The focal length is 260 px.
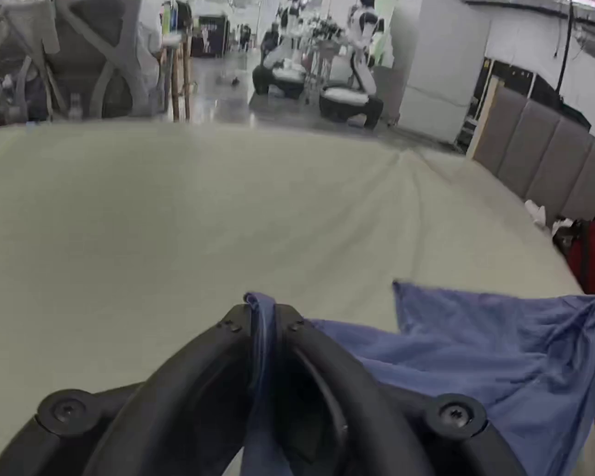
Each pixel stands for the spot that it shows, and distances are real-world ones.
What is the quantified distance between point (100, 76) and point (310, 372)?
96.0cm

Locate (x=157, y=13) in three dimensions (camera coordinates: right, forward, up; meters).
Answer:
(-0.437, 0.541, 0.720)

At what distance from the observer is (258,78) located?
2917 mm

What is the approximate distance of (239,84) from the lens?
11.517 ft

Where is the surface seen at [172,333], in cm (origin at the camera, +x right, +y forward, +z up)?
(-12.3, 23.9, -10.3)

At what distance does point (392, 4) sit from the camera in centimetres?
233.6

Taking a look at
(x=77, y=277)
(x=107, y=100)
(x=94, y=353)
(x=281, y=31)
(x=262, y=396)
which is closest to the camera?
(x=262, y=396)

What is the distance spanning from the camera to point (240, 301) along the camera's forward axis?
0.288m

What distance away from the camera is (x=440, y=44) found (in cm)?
210.9

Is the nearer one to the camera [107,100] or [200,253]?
[200,253]

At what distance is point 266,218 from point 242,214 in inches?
1.53

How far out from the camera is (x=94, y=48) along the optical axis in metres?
0.459

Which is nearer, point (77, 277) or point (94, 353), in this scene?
point (94, 353)

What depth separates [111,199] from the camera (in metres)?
0.362

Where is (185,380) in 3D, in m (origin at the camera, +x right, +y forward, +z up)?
(-0.030, 0.065, -0.043)

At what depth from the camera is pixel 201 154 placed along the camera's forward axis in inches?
20.91

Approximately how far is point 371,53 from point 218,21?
4.954 meters

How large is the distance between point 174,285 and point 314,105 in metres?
3.358

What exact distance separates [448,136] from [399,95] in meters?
0.847

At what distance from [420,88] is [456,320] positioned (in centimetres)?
302.6

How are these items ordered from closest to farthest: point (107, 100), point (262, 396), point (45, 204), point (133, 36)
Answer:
1. point (262, 396)
2. point (45, 204)
3. point (133, 36)
4. point (107, 100)

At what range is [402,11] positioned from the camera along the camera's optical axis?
229.4 centimetres

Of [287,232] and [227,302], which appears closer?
[227,302]
